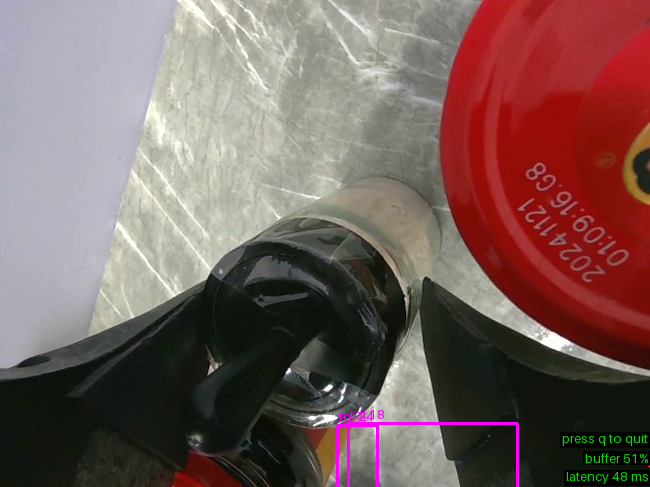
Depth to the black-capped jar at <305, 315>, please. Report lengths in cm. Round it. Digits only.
11

